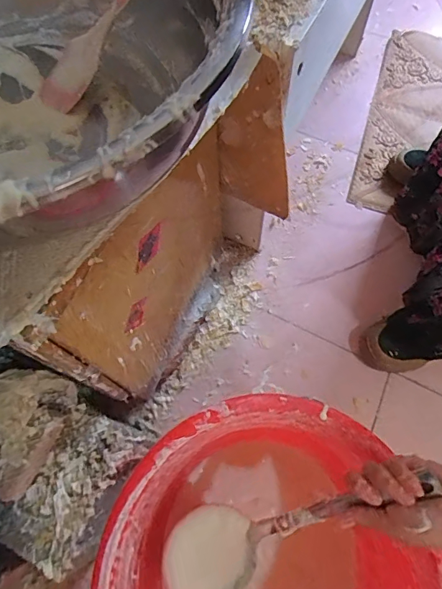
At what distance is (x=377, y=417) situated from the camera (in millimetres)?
824

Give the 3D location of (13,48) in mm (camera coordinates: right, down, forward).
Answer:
(-221, -264, 420)

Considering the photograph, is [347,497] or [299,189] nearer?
[347,497]

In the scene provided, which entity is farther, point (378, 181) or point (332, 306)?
point (378, 181)

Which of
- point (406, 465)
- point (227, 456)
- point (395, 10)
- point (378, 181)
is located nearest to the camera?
point (406, 465)

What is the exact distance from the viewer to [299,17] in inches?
16.56

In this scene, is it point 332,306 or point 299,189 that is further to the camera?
point 299,189

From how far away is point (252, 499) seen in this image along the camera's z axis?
0.718 metres

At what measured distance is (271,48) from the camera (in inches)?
16.31

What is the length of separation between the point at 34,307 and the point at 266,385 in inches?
24.05

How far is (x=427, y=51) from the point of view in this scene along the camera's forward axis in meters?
1.153

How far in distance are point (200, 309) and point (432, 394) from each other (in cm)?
47.8

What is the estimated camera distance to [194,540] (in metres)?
0.574

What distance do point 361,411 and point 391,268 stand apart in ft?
1.060

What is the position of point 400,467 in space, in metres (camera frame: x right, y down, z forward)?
(0.185, 0.173, 0.454)

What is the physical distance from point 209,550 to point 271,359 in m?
0.372

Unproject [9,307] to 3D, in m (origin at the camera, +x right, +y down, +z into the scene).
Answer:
(-0.154, 0.007, 0.318)

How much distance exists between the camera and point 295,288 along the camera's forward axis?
36.22 inches

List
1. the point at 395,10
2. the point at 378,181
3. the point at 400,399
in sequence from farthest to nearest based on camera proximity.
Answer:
the point at 395,10 > the point at 378,181 > the point at 400,399

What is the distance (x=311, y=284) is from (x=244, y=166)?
385 millimetres

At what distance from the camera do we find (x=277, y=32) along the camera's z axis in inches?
16.32

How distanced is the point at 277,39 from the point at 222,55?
0.750 ft

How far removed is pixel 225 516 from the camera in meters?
0.591
